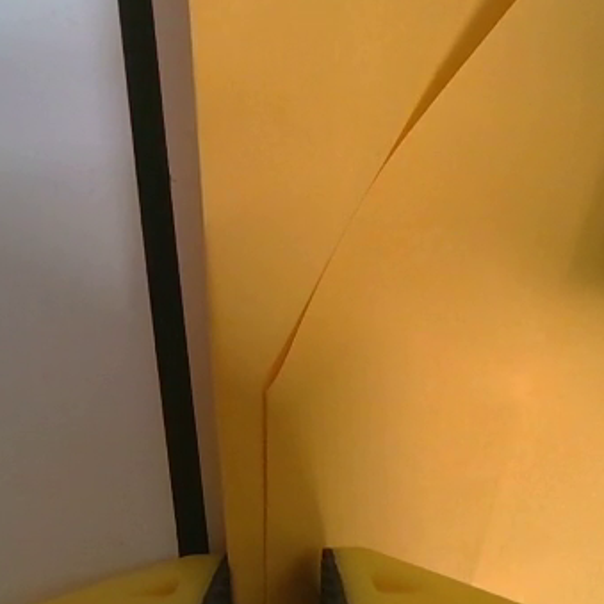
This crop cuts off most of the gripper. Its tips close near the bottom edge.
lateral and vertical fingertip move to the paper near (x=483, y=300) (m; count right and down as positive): [0.030, -0.030]
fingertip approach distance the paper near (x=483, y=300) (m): 0.023
